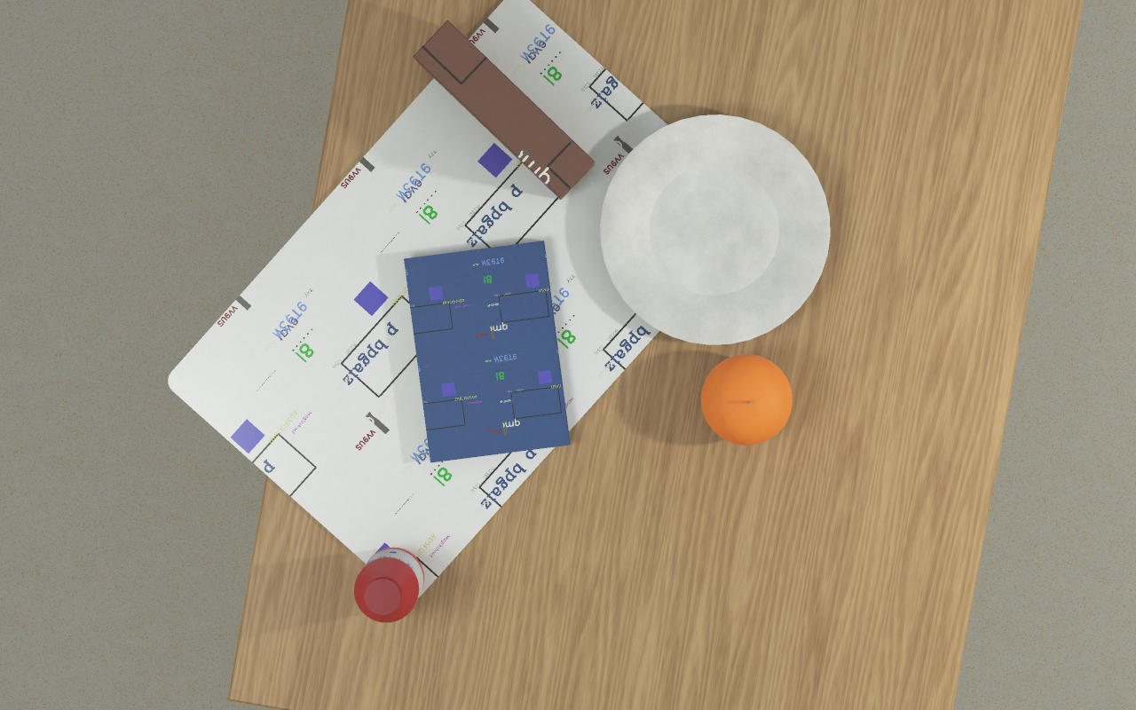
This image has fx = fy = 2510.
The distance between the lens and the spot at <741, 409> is 2.12 metres.
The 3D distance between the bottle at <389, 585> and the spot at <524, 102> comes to 0.42 metres.
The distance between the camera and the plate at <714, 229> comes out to 2.18 metres.
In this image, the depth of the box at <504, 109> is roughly 2.09 metres.
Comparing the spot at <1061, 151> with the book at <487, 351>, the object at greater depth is the spot at <1061, 151>.
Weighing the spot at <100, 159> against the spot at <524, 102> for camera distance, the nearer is the spot at <524, 102>.
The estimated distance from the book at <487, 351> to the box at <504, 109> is 0.22 metres.
